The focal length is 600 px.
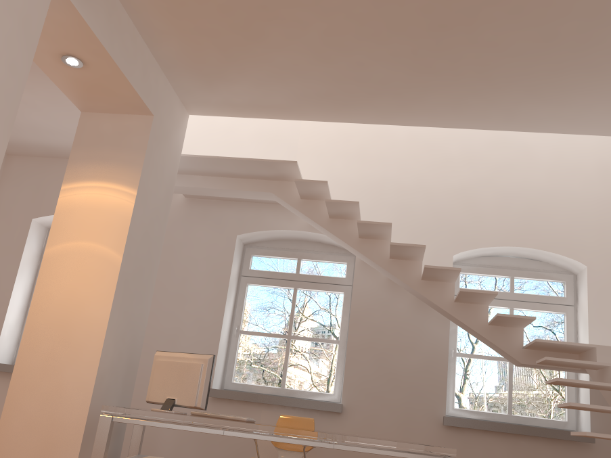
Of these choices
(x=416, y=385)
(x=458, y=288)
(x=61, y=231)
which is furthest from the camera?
(x=458, y=288)

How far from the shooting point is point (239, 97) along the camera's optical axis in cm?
520

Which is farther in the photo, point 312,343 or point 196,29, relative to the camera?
point 312,343

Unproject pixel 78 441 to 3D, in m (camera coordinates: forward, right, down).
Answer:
(4.09, -1.54, 1.45)

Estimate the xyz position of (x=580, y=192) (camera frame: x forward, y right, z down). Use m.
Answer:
(6.18, 2.84, -0.38)

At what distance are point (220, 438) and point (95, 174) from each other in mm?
2828

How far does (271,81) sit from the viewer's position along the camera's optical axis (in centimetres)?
489

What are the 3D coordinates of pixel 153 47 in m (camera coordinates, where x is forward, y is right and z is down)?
(4.63, -1.17, -1.40)

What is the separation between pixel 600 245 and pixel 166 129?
14.3 feet

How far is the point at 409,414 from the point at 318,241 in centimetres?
209

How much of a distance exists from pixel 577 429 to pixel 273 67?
14.6 ft

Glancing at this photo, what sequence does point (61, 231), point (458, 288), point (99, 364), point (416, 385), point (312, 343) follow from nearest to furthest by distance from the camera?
point (99, 364) → point (61, 231) → point (416, 385) → point (458, 288) → point (312, 343)

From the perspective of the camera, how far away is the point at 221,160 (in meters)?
5.60

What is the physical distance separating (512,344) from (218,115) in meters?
3.33

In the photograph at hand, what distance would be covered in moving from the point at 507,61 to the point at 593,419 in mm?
3411

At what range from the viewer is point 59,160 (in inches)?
278

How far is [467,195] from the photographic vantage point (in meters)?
6.32

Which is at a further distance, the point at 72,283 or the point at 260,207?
the point at 260,207

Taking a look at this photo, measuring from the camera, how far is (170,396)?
419 cm

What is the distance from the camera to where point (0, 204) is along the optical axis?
6980 millimetres

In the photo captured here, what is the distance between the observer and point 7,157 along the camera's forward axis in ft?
23.6

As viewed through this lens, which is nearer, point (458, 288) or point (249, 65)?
point (249, 65)

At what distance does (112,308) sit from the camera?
4.39m
